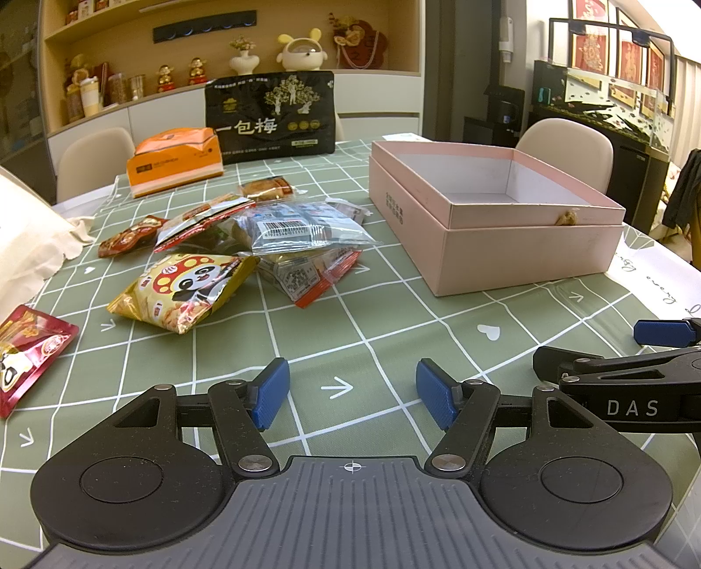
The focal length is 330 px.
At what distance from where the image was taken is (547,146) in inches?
31.97

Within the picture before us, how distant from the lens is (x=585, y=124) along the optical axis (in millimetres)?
1401

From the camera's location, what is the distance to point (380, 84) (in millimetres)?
1193

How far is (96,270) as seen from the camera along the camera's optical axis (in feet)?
0.808

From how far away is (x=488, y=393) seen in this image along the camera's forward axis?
0.090 metres

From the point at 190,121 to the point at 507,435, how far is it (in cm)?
132.5

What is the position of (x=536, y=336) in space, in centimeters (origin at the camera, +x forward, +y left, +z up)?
(18.1, -11.6, -3.1)

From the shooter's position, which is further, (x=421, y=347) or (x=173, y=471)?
(x=421, y=347)

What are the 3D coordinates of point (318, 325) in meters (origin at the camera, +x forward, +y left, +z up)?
(0.194, 0.019, -0.022)

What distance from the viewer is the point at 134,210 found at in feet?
1.190

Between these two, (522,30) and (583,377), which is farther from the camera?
(522,30)

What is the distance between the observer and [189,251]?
23.6 cm

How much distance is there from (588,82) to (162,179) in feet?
7.808

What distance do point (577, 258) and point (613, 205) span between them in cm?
7.3

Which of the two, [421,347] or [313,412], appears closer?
[313,412]

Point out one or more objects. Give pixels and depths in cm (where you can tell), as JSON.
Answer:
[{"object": "open pink box", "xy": [495, 219], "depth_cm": 19.0}, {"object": "large black bag", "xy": [272, 116], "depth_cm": 50.6}, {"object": "red-edged packet", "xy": [307, 276], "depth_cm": 22.0}, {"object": "red packet", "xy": [31, 350]}, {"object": "orange tissue box", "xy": [173, 160], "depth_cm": 40.7}, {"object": "white cloth bag", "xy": [26, 237]}]

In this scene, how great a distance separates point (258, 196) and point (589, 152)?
0.888 metres

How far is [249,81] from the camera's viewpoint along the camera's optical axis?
0.464 meters
